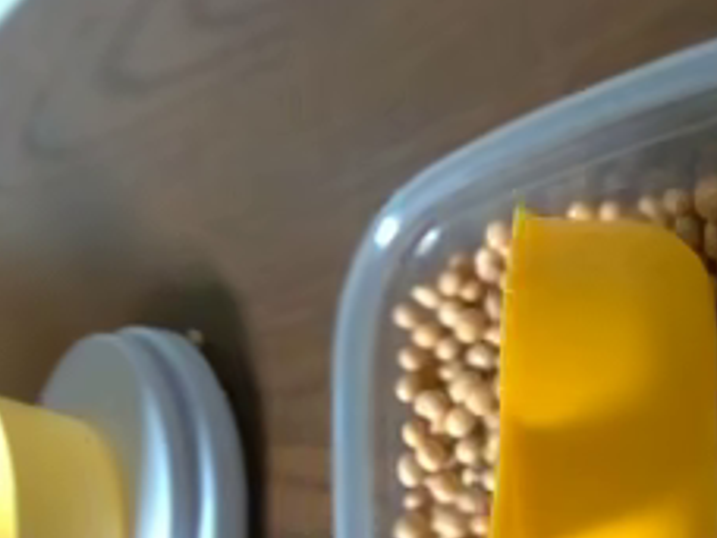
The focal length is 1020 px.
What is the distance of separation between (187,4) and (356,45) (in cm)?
14.9

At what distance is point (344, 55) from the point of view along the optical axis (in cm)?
38.7

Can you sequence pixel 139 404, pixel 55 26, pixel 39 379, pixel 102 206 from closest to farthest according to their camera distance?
pixel 139 404 < pixel 102 206 < pixel 39 379 < pixel 55 26

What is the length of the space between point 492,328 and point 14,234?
0.488 meters

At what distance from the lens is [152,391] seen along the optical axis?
1.272 ft

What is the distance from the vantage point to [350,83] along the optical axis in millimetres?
381

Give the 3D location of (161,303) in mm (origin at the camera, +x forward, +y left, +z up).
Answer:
(477, 88, -17)

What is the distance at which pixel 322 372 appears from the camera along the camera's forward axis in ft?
1.206

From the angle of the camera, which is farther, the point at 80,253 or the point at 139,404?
the point at 80,253

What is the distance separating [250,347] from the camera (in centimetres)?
40.8

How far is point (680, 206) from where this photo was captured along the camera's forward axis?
19.4 cm

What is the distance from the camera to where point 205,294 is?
44.3 centimetres

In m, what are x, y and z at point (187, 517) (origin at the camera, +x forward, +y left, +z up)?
(0.369, 0.060, -0.090)

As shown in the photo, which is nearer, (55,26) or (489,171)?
(489,171)

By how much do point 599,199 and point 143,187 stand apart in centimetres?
34.1

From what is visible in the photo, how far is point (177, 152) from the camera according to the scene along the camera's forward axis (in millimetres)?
484

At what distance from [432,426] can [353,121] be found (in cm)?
17.5

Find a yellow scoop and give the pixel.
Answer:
(605, 429)
